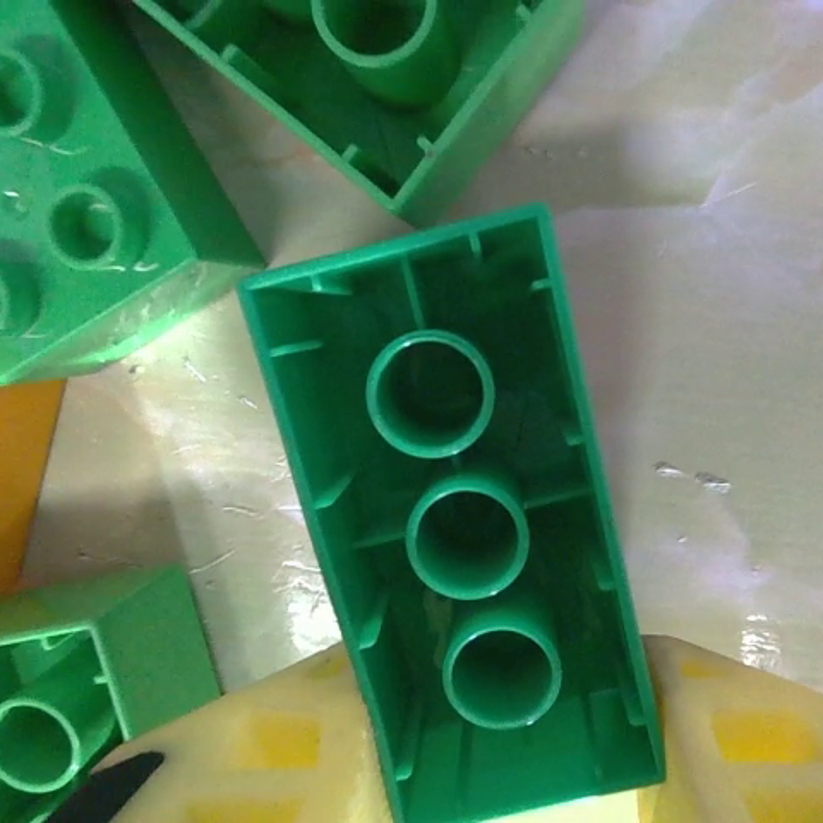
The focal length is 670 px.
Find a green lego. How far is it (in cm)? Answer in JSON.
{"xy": [379, 407], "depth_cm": 7.2}
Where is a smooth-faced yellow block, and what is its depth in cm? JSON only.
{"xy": [2, 424], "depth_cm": 8.9}
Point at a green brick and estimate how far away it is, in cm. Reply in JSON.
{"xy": [410, 90], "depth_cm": 7.8}
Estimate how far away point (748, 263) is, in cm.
9.0
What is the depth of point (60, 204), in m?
0.07
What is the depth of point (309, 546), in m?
0.10
